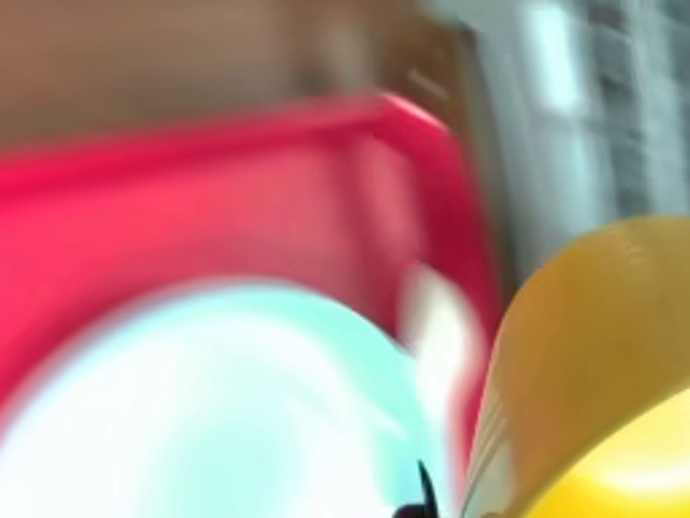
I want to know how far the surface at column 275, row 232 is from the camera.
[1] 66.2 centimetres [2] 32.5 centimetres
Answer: 2
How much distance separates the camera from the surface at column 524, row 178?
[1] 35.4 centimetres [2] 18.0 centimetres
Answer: 1
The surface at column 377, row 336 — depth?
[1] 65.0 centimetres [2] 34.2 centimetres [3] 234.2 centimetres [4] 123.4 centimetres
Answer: 2
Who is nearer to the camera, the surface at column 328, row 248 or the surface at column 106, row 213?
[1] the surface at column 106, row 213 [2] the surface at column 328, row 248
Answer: 1
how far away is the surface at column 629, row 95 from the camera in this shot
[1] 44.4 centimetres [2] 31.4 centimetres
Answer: 2
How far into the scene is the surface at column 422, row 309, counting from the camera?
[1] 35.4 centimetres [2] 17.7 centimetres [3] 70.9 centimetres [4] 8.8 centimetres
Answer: 1
